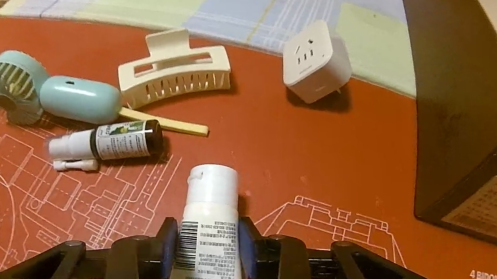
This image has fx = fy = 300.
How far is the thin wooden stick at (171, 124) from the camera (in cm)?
22.4
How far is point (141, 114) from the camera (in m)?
0.215
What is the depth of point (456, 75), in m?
0.144
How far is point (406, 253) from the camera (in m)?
0.157
